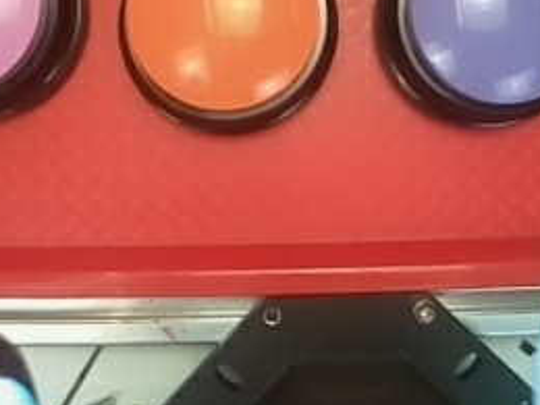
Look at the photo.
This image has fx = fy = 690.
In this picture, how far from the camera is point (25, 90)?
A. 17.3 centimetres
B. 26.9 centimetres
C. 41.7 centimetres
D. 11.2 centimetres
B.
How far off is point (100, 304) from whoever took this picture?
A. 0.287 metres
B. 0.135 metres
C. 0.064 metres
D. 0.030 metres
A.
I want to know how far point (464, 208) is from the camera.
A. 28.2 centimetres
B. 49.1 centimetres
A.
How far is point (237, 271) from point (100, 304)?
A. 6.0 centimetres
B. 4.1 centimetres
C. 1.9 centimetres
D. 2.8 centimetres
A.
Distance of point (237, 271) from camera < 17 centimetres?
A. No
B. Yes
A.
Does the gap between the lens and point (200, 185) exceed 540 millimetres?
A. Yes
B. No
B.
